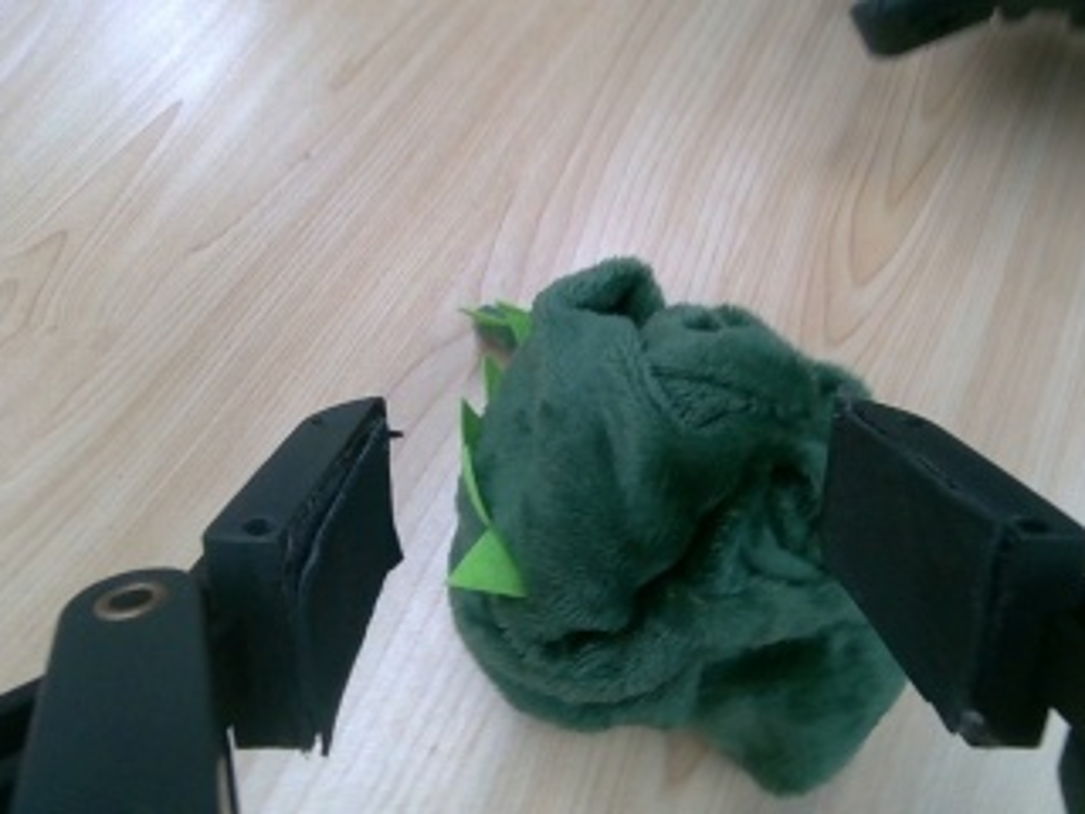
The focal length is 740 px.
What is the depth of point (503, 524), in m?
0.164
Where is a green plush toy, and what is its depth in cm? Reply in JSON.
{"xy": [662, 544], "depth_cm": 14.4}
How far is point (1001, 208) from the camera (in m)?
0.278
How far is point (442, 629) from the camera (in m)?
0.224
